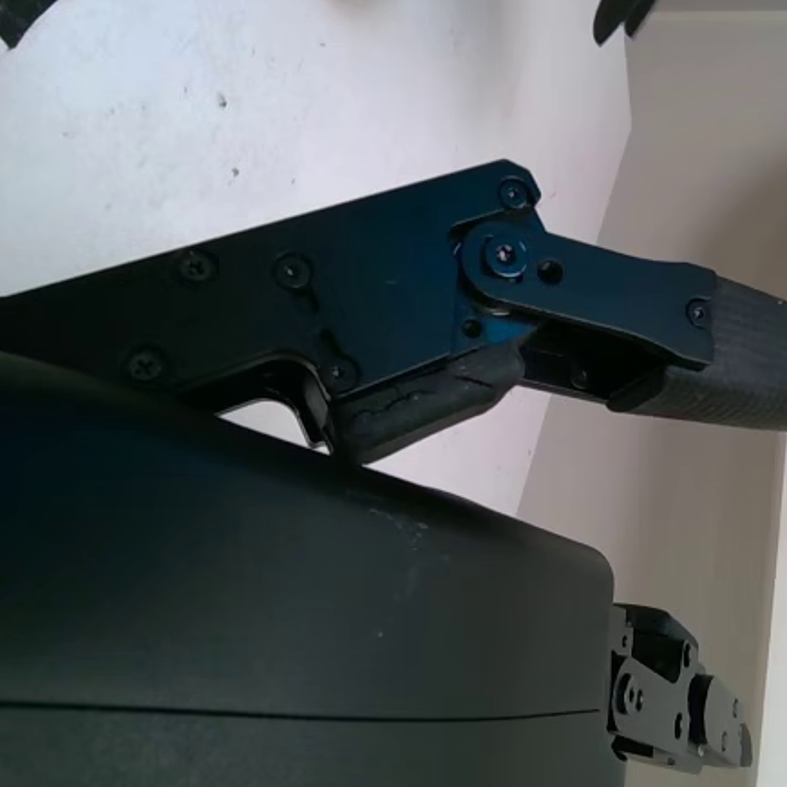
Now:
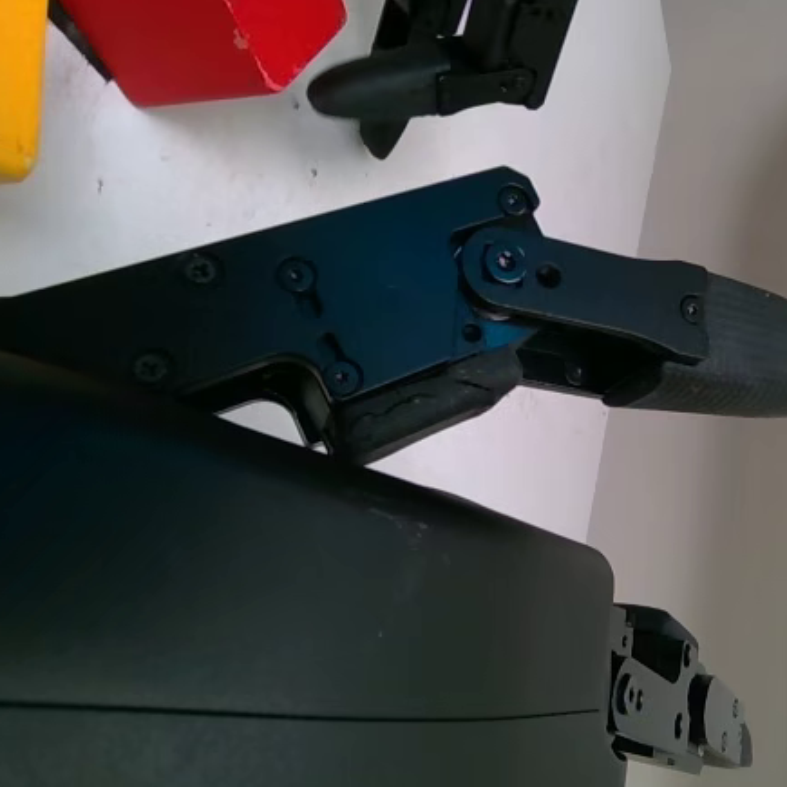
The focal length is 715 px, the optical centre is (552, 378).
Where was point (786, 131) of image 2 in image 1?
[737, 200]
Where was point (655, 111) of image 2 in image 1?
[611, 166]
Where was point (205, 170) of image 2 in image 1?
[116, 155]
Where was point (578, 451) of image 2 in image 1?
[500, 490]
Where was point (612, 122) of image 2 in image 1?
[565, 169]
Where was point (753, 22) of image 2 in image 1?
[715, 95]
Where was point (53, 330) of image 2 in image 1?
on the gripper
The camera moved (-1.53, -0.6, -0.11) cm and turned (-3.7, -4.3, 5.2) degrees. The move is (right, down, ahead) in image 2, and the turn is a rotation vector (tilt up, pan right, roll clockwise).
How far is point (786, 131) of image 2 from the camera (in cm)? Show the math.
Match in image 1: (737, 200)
Lens distortion: small
Corrected for the turn = (737, 200) rotated by (3.7, 4.3, -5.2) degrees = (780, 126)
Disparity in x = 780 - 786 = -6 px, too small to triangulate
Depth by eye ≈ 140.9 cm
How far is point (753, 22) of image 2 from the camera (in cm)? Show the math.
Match in image 1: (715, 95)
Lens distortion: small
Corrected for the turn = (715, 95) rotated by (3.7, 4.3, -5.2) degrees = (748, 17)
Disparity in x = 748 - 753 = -5 px, too small to triangulate
Depth by eye ≈ 163.0 cm
